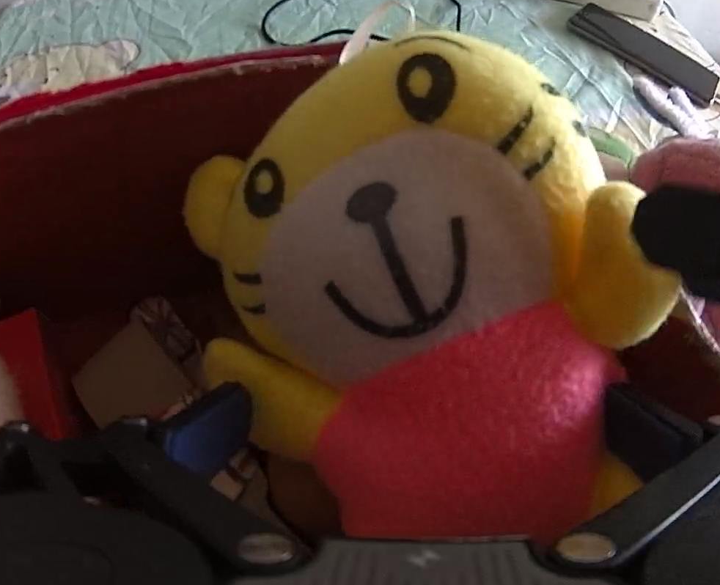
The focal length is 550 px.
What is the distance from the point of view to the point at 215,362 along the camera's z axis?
15.5 cm

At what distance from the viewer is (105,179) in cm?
18.8

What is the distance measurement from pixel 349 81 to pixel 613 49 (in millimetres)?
423

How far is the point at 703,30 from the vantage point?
705mm

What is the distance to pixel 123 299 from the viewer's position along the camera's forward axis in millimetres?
239

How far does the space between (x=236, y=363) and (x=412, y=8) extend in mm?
418

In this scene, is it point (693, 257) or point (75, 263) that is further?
point (75, 263)

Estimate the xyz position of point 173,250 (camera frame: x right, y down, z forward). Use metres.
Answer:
(-0.081, -0.017, 0.228)

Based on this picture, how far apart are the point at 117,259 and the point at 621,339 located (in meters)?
0.197

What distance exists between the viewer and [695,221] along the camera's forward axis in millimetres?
82

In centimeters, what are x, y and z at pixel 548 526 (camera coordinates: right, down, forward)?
(4.5, 5.9, 12.1)

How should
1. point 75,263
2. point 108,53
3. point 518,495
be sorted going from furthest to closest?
point 108,53, point 75,263, point 518,495

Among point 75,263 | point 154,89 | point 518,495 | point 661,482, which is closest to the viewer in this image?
point 661,482

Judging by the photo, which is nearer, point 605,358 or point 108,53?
point 605,358

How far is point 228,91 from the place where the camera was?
0.177 m

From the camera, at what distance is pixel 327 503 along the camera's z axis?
0.163 m

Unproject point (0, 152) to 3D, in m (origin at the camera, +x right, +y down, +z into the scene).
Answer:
(-0.131, -0.047, 0.160)

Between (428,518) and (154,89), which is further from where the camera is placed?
(154,89)

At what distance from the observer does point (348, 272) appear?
138 millimetres

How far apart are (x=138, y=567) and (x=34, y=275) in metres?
0.196

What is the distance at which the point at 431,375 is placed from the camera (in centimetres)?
13.1

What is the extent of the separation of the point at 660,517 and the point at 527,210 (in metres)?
0.084

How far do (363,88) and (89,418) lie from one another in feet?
0.577
